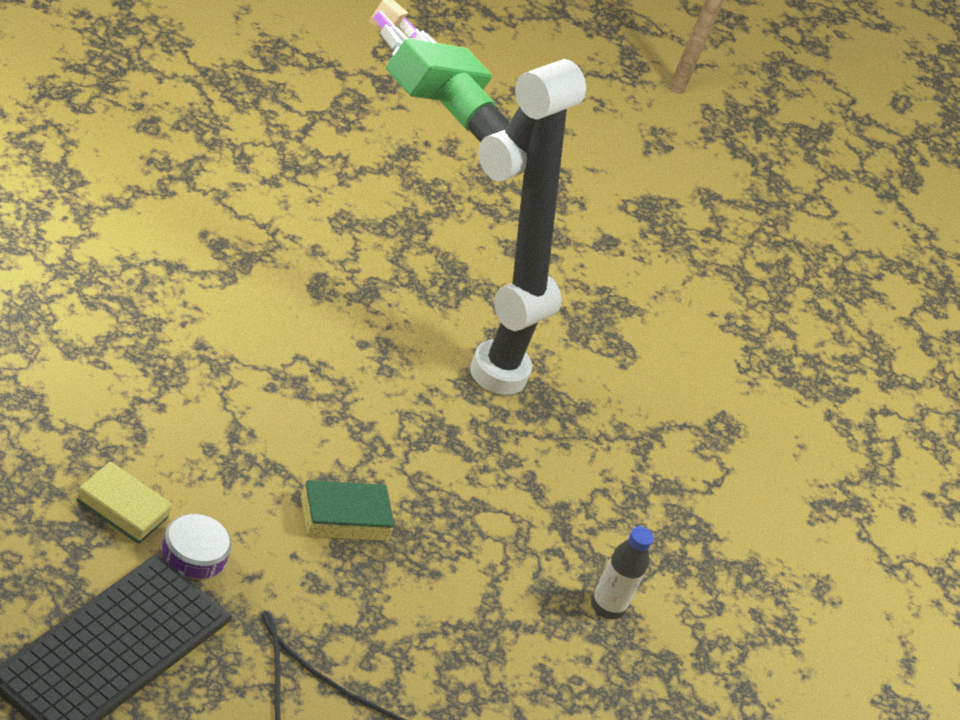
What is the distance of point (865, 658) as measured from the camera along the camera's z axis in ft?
11.35

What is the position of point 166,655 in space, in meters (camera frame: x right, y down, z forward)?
(-0.379, 0.357, 3.105)

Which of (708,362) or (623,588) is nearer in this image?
(623,588)

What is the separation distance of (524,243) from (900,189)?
1.00 m

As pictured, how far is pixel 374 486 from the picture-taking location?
3.38 m

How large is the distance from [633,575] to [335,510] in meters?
0.39

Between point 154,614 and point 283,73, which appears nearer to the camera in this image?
point 154,614

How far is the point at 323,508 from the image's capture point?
10.921 feet

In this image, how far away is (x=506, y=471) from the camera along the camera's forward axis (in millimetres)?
3520

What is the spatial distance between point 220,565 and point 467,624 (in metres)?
0.33

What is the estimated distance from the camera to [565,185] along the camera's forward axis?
157.75 inches

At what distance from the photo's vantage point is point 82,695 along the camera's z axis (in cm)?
303.0

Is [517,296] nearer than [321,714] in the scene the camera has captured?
No

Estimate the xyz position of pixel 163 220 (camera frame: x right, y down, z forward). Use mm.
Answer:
(-454, -200, 3685)

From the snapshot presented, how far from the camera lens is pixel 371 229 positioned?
3.80m

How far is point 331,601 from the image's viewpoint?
326.3 centimetres

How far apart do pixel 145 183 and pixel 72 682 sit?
0.94m
